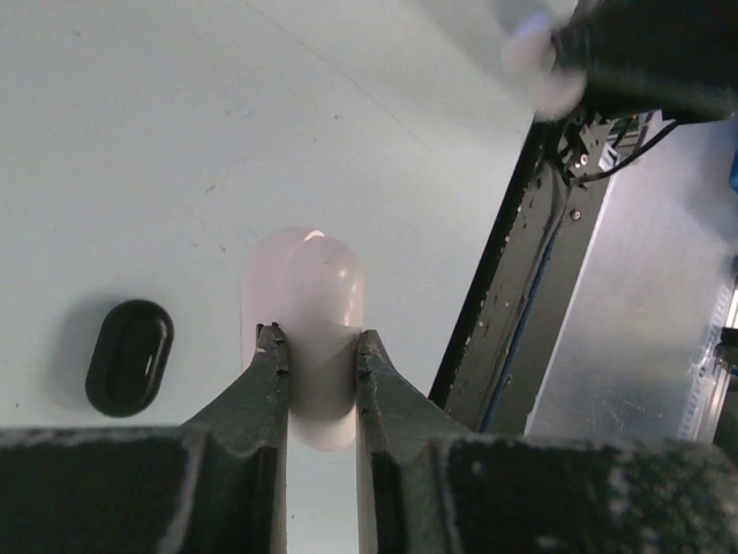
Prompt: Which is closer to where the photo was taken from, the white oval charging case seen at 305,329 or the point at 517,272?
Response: The white oval charging case seen at 305,329.

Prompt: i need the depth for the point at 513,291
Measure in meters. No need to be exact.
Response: About 0.48 m.

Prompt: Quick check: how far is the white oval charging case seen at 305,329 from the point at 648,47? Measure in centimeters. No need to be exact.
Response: About 12 cm.

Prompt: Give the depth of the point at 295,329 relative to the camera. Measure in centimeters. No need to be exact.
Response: About 13 cm.

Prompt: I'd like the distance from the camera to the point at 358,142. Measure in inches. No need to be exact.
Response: About 15 in.

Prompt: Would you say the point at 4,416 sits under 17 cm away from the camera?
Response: No.

